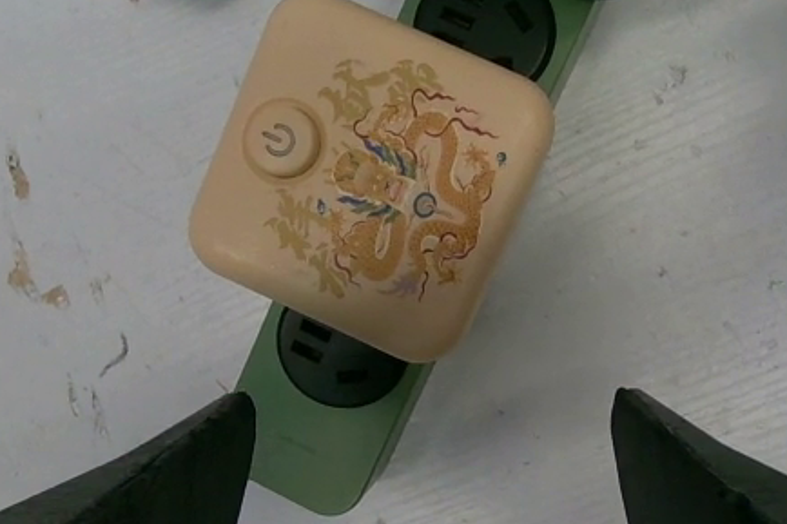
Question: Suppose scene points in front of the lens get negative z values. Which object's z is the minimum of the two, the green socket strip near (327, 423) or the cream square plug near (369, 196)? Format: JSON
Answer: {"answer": "the green socket strip"}

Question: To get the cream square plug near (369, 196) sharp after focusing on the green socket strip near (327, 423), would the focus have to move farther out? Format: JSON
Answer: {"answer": "no"}

